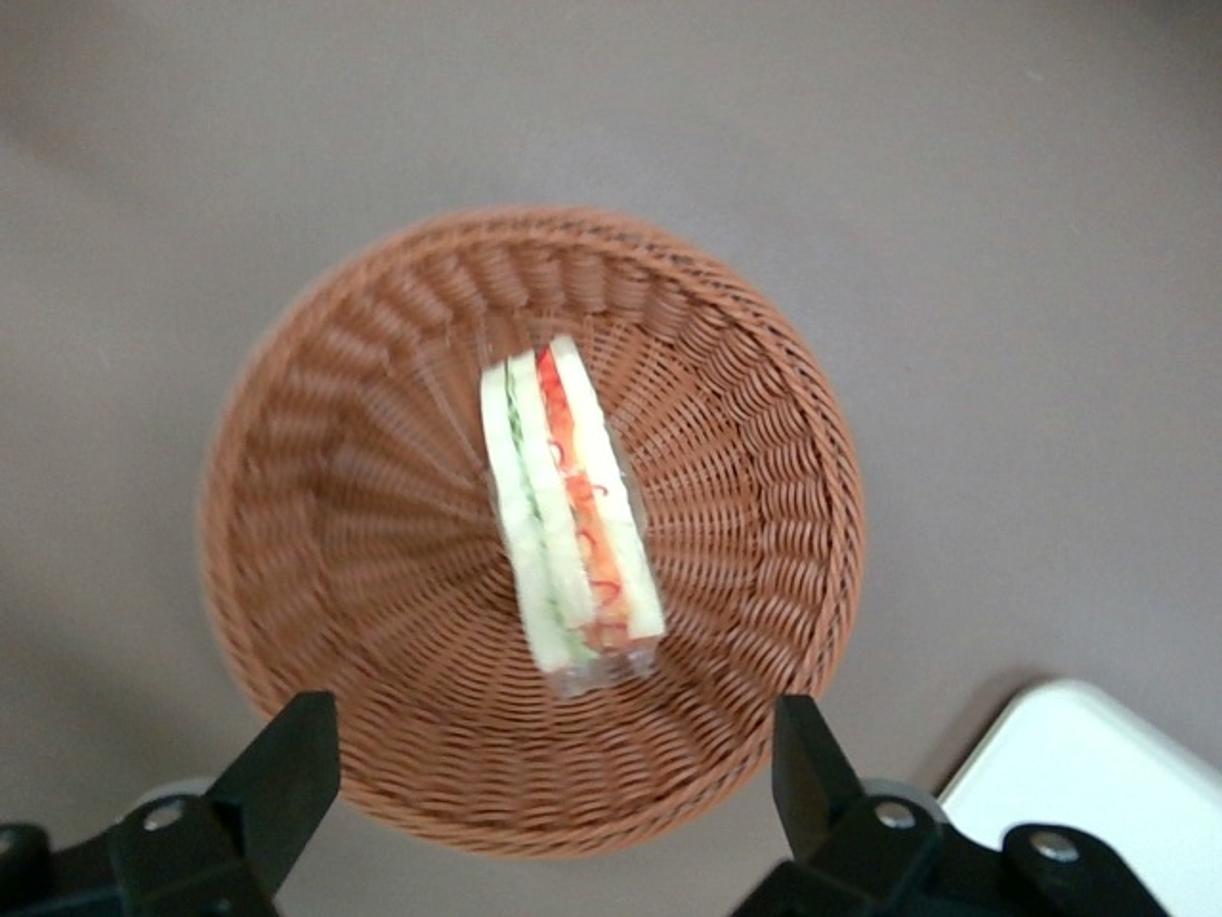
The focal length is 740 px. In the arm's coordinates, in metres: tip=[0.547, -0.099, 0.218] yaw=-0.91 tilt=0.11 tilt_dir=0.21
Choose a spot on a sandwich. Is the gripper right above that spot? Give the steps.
Sandwich: pixel (569, 518)
Where the gripper would land: (567, 600)
Offset right in the picture ≈ 0.002 m
Offset up in the picture ≈ 0.027 m
Picture right, in the arm's axes = (cos(yaw), sin(yaw)) = (cos(-0.91), sin(-0.91)) = (0.614, -0.790)
Picture up, in the arm's axes = (-sin(yaw), cos(yaw)) = (0.790, 0.614)
Move = offset right × picture right + offset up × picture up = 0.002 × (0.614, -0.790) + 0.027 × (0.790, 0.614) = (0.023, 0.015) m
Goal = tip + move = (0.547, -0.099) + (0.023, 0.015) = (0.570, -0.084) m
Length of the move = √(0.023² + 0.015²) = 0.027 m
Lined up (within 0.02 m)? 0.027 ≥ 0.02, so no
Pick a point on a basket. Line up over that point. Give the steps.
Basket: pixel (344, 575)
Where the gripper would land: (567, 600)
Offset right in the picture ≈ -0.112 m
Offset up in the picture ≈ -0.013 m (measured in the arm's xy plane; from this camera angle, the point appears above the landing spot)
Picture right, in the arm's axes = (cos(yaw), sin(yaw)) = (cos(-0.91), sin(-0.91)) = (0.614, -0.790)
Picture up, in the arm's axes = (-sin(yaw), cos(yaw)) = (0.790, 0.614)
Move = offset right × picture right + offset up × picture up = -0.112 × (0.614, -0.790) + (-0.013) × (0.790, 0.614) = (-0.079, 0.080) m
Goal = tip + move = (0.547, -0.099) + (-0.079, 0.080) = (0.468, -0.019) m
Length of the move = √((-0.079)² + 0.080²) = 0.112 m
Lined up already (within 0.02 m)? 0.112 ≥ 0.02, so no
